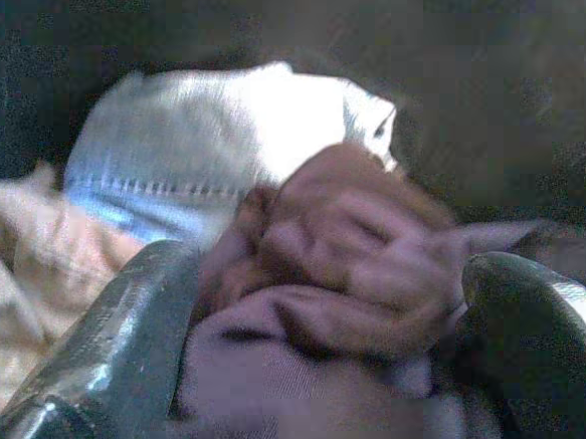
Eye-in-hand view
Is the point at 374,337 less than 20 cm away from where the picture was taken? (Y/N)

Y

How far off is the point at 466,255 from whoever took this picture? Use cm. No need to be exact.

Roughly 12 cm from the viewpoint.

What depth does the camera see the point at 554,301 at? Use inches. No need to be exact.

The camera is 3 in from the point at 554,301.

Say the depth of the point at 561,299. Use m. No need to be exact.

0.07 m from the camera.

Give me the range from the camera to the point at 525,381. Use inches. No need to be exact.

Somewhere near 3 in.

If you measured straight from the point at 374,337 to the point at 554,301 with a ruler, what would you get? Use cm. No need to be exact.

Roughly 4 cm.

